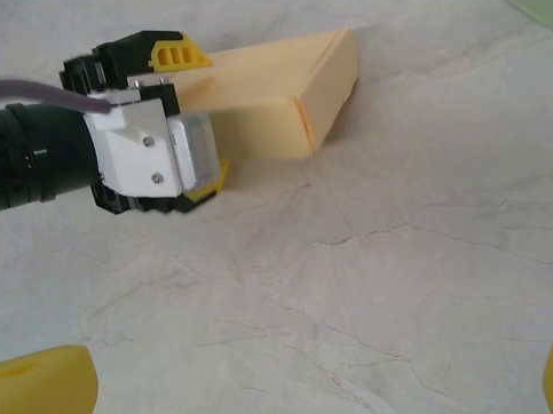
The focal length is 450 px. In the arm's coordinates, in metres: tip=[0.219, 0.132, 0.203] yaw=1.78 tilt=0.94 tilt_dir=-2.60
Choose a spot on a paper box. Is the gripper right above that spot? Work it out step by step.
Paper box: pixel (287, 93)
Spot straight below the gripper: (455, 381)
Error right in the image ≈ -0.070 m
Error up in the image ≈ 0.168 m
Image right, in the arm's axes = (cos(yaw), sin(yaw)) = (cos(1.78), sin(1.78)) = (-0.208, 0.978)
Image up, in the arm's axes = (-sin(yaw), cos(yaw)) = (-0.978, -0.208)
Move = error right * image right + error up * image up = -0.070 * (-0.208, 0.978) + 0.168 * (-0.978, -0.208) = (-0.150, -0.103) m
Goal = tip + move = (0.219, 0.132) + (-0.150, -0.103) = (0.069, 0.029) m
Length of the move = sqrt((-0.150)^2 + (-0.103)^2) = 0.182 m
Lined up (within 0.02 m)? 0.182 >= 0.02, so no
